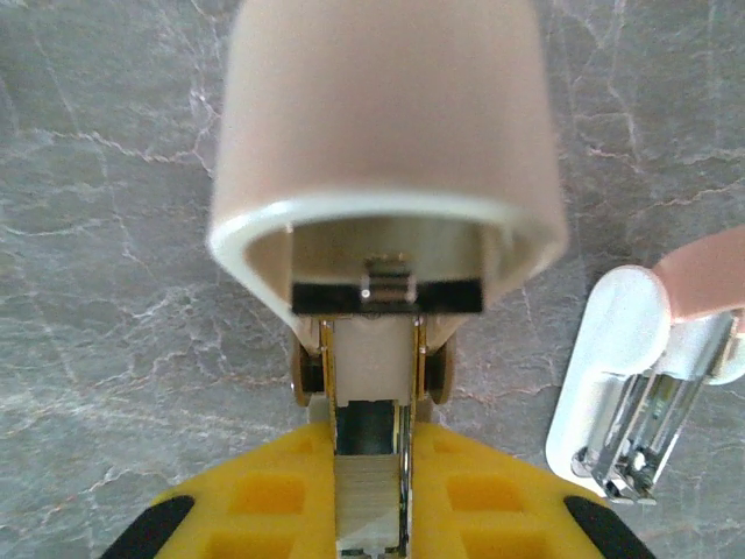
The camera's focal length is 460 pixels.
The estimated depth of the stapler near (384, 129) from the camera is 4.7 centimetres.
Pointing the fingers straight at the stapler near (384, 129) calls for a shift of 0.0 centimetres to the right and 6.5 centimetres up.
